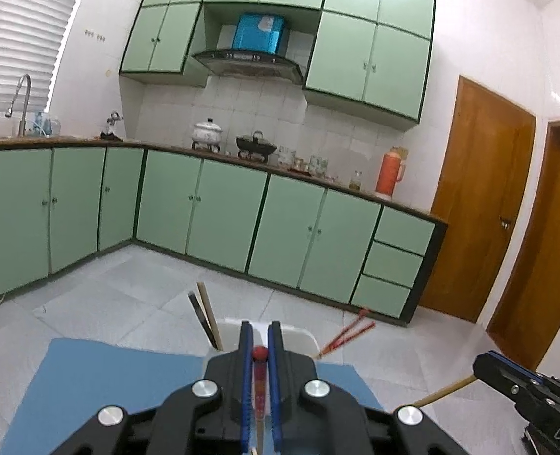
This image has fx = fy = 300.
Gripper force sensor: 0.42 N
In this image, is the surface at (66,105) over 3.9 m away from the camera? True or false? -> False.
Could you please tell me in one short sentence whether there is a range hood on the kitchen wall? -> Yes, there is a range hood on the wall.
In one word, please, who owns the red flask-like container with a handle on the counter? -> Unknown
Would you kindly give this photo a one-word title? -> Kitchen
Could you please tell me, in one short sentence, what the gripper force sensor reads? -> The gripper force sensor reads 0.42 N.
